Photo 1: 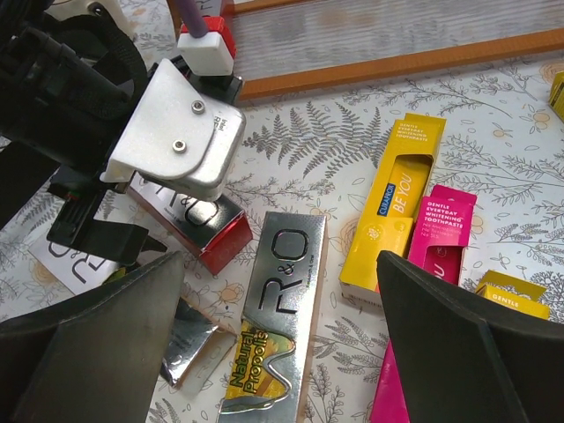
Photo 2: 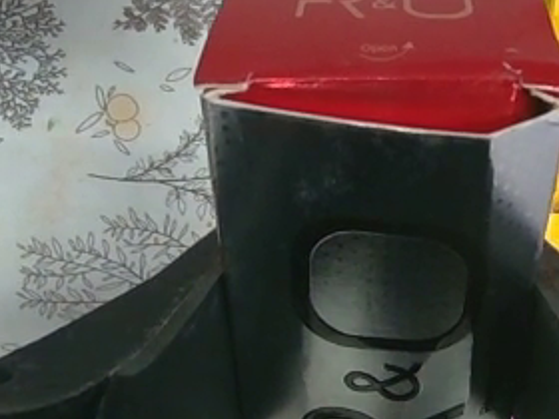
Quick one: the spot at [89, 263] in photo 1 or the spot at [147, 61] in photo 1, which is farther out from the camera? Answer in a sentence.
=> Between the spot at [147, 61] in photo 1 and the spot at [89, 263] in photo 1, the one lying at greater depth is the spot at [147, 61] in photo 1.
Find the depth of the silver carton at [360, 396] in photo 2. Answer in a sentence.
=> The silver carton at [360, 396] in photo 2 is at a depth of 12.0 cm.
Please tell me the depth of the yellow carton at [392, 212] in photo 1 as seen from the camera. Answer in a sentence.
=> The yellow carton at [392, 212] in photo 1 has a depth from the camera of 26.2 cm.
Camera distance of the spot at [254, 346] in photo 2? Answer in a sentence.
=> The spot at [254, 346] in photo 2 has a depth from the camera of 11.9 cm.
